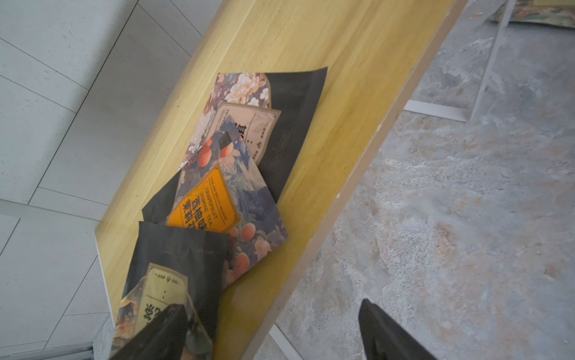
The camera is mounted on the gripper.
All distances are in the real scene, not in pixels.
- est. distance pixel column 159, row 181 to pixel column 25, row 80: 0.299 metres
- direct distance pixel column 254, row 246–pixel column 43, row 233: 0.496 metres
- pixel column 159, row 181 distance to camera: 0.156 metres
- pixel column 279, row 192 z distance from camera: 0.086 metres
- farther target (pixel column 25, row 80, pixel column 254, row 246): pixel column 25, row 80
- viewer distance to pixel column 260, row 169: 0.094 metres
